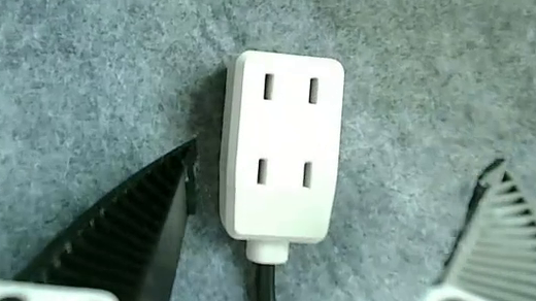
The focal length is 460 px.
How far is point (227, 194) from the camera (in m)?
0.119
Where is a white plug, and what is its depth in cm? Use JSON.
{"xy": [283, 98], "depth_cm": 12.0}
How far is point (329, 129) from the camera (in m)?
0.121
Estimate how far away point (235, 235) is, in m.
0.119
